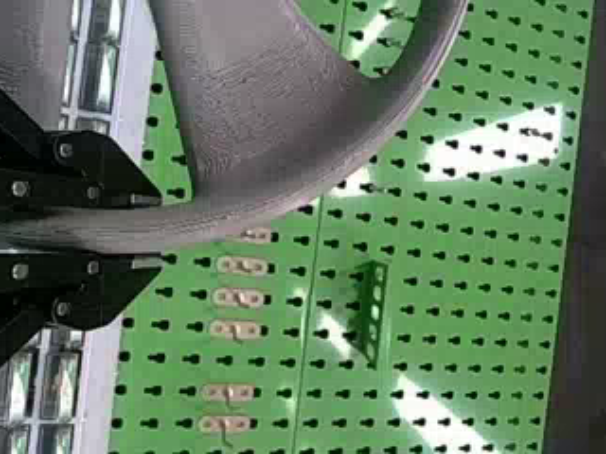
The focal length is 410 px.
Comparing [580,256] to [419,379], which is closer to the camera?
[419,379]

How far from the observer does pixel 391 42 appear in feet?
2.271

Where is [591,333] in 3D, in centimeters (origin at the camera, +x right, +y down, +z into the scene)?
(63.9, 23.7, 86.0)

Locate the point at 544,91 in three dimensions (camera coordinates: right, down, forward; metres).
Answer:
(0.457, -0.256, 0.746)

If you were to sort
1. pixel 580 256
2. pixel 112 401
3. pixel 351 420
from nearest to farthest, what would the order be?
pixel 112 401 → pixel 351 420 → pixel 580 256

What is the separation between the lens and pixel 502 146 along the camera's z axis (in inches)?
28.74

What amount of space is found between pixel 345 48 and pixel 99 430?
0.664m

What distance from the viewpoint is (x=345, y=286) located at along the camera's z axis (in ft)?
2.218

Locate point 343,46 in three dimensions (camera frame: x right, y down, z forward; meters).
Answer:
(0.067, -0.297, 0.669)

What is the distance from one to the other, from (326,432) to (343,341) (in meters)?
0.154

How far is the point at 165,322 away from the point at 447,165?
1.763ft

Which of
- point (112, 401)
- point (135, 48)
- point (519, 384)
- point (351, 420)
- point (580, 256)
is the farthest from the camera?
point (580, 256)

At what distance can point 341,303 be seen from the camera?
0.675 metres

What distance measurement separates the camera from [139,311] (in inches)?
24.22

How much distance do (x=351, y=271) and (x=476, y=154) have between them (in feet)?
1.025

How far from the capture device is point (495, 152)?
0.733 meters

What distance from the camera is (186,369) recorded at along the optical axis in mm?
629

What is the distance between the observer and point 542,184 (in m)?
0.748

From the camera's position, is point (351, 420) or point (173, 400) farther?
point (351, 420)

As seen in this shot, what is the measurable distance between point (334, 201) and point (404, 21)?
0.333m

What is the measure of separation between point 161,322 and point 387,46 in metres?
0.584

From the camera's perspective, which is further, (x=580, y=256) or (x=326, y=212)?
(x=580, y=256)

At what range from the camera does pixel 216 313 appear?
25.07 inches
